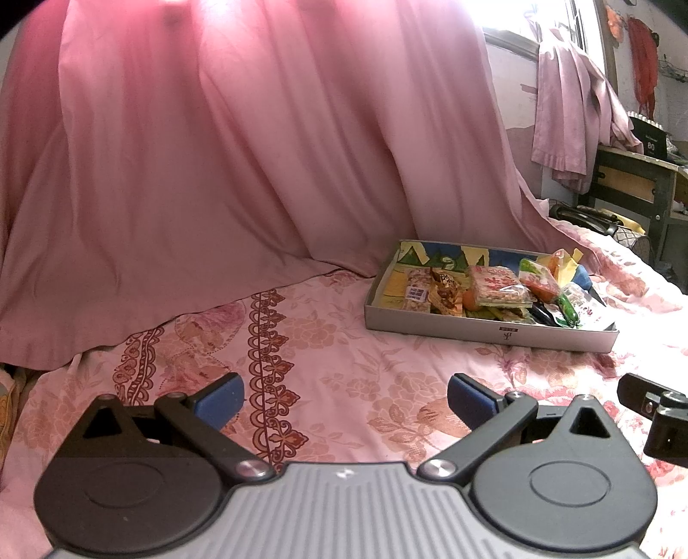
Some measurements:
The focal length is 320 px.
From the lens, the snacks at (x=494, y=285) is about 394 mm away.
The direct distance between the snacks at (x=494, y=285) and the wide pink curtain at (x=241, y=163) works out to 434 mm.
Checking the wide pink curtain at (x=241, y=163) against the shallow grey tray at (x=481, y=333), the farther from the camera turns out to be the wide pink curtain.
